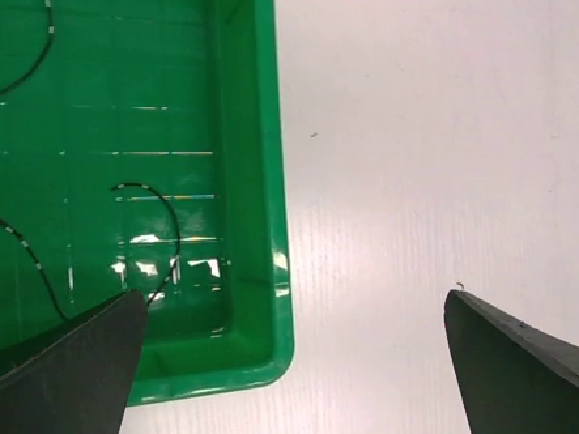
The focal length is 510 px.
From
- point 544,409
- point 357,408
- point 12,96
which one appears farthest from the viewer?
point 357,408

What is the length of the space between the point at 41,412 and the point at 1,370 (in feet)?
0.034

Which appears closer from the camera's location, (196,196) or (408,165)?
(196,196)

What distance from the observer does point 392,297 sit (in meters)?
0.338

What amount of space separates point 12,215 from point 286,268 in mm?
145

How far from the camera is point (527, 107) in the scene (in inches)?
15.23

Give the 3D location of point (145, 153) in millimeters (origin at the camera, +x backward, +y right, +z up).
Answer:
(-291, -80, 35)

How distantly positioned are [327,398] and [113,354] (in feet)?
0.726

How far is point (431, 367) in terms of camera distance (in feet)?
1.134

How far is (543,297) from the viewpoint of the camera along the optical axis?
382 millimetres

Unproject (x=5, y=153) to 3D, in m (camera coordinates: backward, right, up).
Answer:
(-0.267, -0.146, 0.032)

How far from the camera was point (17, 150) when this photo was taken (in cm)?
26.9

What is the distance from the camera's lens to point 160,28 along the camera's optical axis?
0.298 meters

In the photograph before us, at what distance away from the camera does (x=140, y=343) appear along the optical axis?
0.146 metres

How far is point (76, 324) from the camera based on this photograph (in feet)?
0.372

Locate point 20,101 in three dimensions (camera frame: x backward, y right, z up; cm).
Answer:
(-27.1, -14.0, 6.0)

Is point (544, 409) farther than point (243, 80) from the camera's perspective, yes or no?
No

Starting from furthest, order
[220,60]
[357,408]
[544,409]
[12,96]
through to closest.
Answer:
[357,408] → [220,60] → [12,96] → [544,409]

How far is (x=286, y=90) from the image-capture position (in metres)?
0.322

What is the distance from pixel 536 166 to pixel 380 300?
0.166 meters

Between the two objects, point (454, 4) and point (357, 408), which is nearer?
point (357, 408)

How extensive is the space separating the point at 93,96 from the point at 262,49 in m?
0.099

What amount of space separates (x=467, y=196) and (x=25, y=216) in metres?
0.281
